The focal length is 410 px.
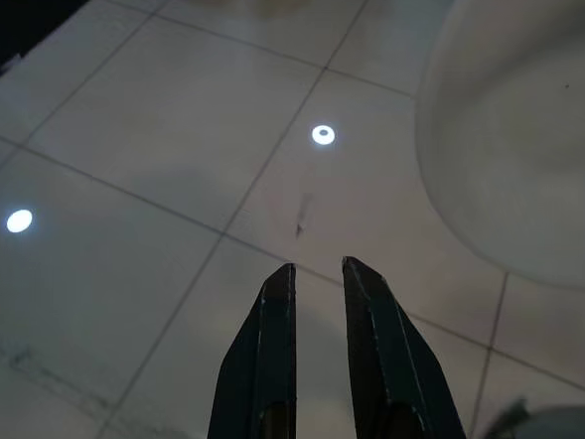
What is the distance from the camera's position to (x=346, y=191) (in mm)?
947

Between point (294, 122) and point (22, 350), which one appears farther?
point (294, 122)

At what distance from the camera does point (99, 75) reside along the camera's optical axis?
116.2 cm

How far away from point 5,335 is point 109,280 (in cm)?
22.7

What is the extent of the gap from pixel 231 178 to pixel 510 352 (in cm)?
69.6

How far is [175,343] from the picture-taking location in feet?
2.562

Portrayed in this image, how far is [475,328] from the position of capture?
807 mm

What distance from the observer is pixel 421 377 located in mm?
70

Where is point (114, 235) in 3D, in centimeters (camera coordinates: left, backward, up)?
(39.4, -89.0, -3.7)

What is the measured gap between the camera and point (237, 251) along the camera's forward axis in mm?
870

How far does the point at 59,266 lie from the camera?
2.820ft

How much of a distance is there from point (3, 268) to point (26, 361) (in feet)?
0.702

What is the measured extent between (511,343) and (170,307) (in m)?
0.683

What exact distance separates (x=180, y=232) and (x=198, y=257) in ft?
0.250

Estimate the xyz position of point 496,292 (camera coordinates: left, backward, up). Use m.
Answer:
(-0.421, -0.840, -0.151)

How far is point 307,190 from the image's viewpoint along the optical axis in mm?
950

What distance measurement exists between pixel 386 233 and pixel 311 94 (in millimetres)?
462

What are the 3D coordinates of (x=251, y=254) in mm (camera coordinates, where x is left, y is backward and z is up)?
(88, -867, -76)

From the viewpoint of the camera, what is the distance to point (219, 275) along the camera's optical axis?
84.5 cm
